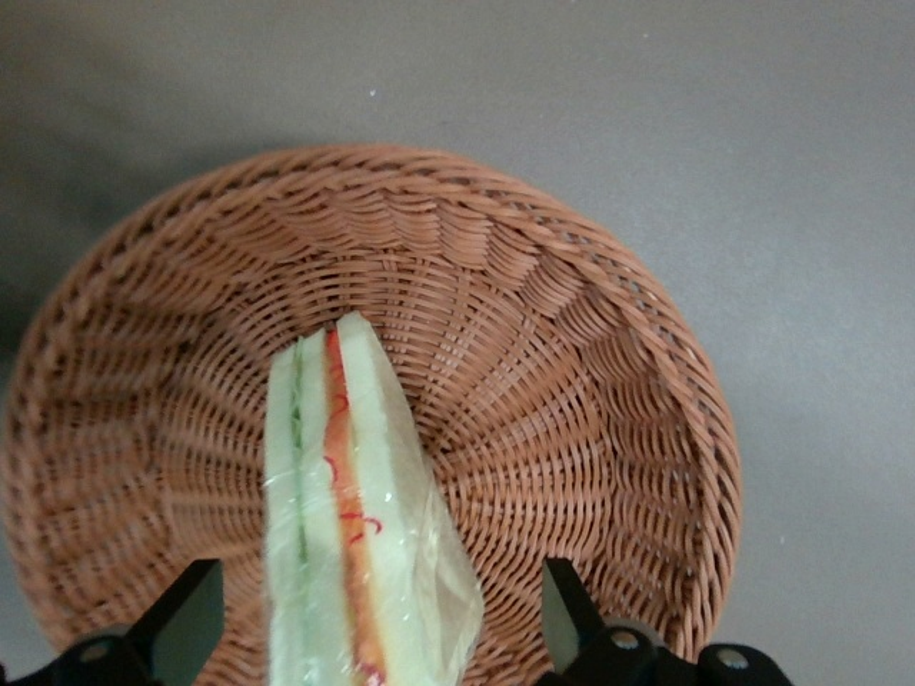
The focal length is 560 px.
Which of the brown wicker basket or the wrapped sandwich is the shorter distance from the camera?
wrapped sandwich
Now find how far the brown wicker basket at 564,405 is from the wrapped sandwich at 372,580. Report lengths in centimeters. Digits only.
11.8
